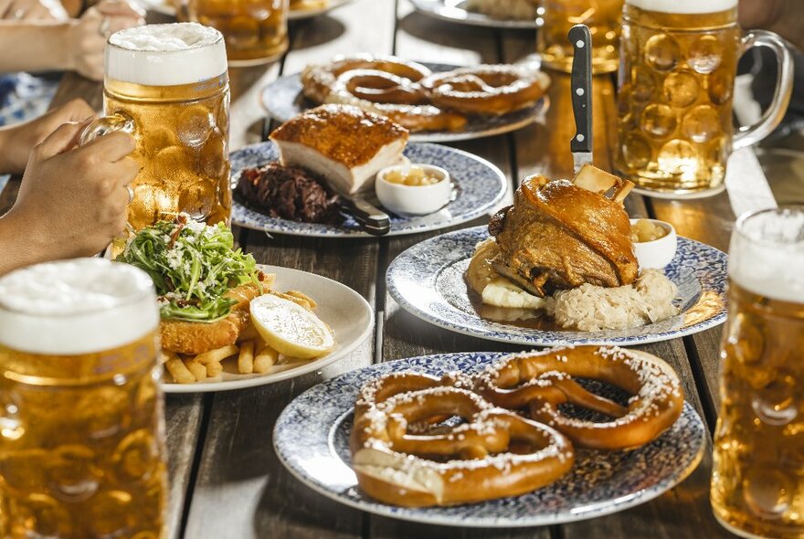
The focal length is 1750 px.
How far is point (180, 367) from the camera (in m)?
1.321
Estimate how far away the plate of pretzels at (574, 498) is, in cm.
120.1
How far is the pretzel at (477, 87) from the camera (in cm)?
201.6
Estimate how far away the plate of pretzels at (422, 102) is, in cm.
202.5
